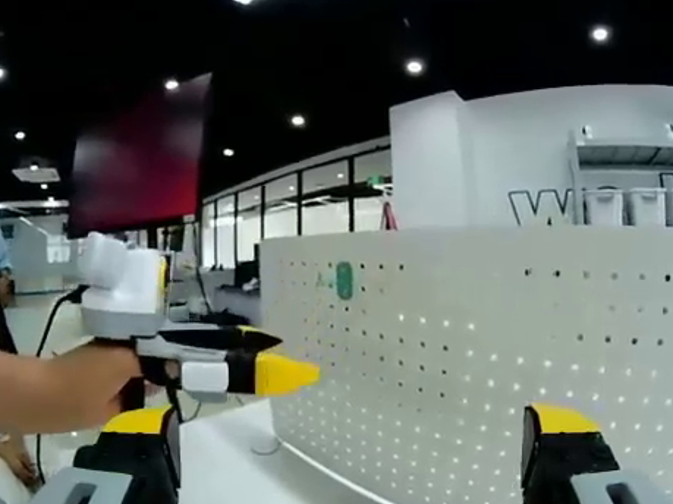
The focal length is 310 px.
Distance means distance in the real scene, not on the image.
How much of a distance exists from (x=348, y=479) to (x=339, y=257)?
0.333m

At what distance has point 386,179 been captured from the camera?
12.445 feet

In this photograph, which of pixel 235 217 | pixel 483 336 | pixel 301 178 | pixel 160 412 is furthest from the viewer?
pixel 235 217

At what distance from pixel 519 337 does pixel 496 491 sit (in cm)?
18.0

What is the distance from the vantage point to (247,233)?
549.4 centimetres

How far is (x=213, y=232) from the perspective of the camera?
5.728 m

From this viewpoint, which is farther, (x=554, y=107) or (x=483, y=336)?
(x=554, y=107)

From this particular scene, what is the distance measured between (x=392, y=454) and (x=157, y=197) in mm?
675

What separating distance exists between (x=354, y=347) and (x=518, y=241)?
22.4 centimetres

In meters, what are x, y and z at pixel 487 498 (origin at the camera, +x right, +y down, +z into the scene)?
(0.161, 0.267, 0.226)

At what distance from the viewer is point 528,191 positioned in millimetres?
2218

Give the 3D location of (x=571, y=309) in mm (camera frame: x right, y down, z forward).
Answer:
(188, 44, 194)

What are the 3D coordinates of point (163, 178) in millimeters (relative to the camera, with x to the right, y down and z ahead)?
(-393, -171, 612)

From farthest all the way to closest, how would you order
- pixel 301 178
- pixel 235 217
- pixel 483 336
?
1. pixel 235 217
2. pixel 301 178
3. pixel 483 336

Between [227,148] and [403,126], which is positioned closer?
[403,126]

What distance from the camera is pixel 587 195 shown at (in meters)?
1.461

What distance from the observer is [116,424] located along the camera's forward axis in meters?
0.075

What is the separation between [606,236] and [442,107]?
2791 mm

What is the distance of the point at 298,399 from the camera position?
44.1 cm

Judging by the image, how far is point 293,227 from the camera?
191.81 inches

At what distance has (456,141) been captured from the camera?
7.986ft

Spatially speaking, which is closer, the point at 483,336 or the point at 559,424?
the point at 559,424

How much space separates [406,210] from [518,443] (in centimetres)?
266.3
